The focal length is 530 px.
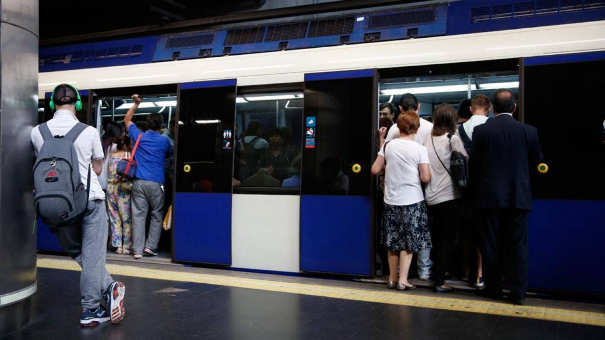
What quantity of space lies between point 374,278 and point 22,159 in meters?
3.17

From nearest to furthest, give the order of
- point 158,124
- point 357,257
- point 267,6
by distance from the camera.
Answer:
point 357,257 < point 158,124 < point 267,6

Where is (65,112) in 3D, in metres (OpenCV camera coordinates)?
(-1.62, -0.40, 3.66)

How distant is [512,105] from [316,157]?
185 centimetres

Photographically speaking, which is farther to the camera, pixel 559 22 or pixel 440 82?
pixel 440 82

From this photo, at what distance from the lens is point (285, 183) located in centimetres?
543

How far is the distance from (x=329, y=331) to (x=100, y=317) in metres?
1.58

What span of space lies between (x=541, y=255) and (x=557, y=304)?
40cm

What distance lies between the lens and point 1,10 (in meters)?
3.43

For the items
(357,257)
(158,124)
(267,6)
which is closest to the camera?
(357,257)

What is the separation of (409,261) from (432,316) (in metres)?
1.00

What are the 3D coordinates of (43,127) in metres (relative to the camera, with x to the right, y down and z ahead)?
(-1.75, -0.29, 3.60)

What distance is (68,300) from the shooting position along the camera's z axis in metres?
4.37

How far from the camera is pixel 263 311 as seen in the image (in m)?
4.05

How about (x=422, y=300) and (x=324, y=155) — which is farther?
(x=324, y=155)

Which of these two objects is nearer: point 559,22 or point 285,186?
point 559,22

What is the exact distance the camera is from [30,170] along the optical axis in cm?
365

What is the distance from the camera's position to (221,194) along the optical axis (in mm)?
5676

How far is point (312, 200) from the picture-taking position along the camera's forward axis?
17.1 ft

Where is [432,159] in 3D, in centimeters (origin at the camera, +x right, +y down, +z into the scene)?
(118, -9, 485)

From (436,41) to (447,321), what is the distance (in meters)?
2.49

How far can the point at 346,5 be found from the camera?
5969 millimetres

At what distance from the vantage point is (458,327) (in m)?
3.59
